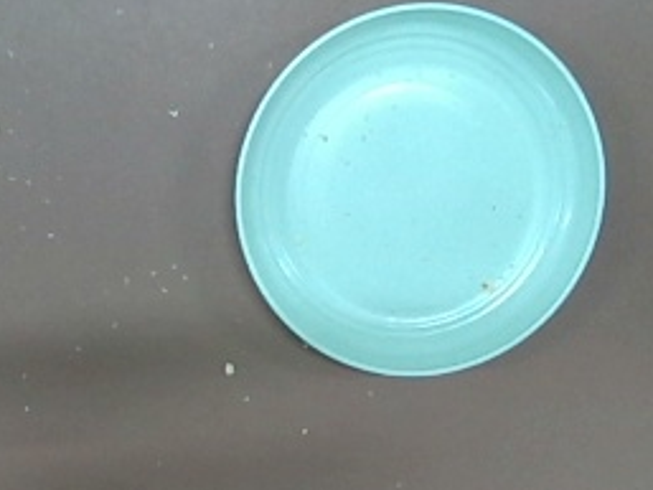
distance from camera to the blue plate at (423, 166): 54 cm
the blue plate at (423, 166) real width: 20 cm
